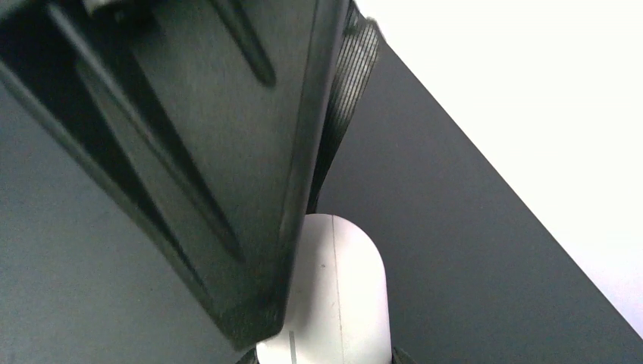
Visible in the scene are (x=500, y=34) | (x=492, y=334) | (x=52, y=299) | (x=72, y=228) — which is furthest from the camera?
(x=500, y=34)

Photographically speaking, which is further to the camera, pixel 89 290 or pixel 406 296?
pixel 406 296

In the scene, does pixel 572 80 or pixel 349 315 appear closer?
pixel 349 315

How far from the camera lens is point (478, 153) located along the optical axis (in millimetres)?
629

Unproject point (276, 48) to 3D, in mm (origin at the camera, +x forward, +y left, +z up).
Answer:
(57, 7, 23)

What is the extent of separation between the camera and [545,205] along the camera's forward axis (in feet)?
2.00

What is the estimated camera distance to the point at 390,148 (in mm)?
538

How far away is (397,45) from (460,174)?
35.3cm

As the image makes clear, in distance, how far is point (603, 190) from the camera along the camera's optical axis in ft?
1.75

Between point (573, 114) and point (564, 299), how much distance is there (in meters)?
0.30

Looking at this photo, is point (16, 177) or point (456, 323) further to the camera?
point (456, 323)

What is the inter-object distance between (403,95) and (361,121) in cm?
14.6

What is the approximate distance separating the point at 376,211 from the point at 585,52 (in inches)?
16.02

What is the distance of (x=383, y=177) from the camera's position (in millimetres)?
496

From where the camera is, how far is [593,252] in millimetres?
575

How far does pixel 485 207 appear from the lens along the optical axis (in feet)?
1.80

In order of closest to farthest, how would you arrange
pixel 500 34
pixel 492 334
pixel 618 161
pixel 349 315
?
pixel 349 315 → pixel 492 334 → pixel 618 161 → pixel 500 34

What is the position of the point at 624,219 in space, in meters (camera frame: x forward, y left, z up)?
(0.525, -0.496, -0.059)

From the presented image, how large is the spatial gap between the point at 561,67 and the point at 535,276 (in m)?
0.34

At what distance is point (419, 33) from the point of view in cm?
69.6

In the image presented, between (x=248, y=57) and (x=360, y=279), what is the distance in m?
0.06

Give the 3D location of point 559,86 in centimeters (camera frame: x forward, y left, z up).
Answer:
(53.5, -39.8, 15.9)

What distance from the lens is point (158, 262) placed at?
0.32 meters
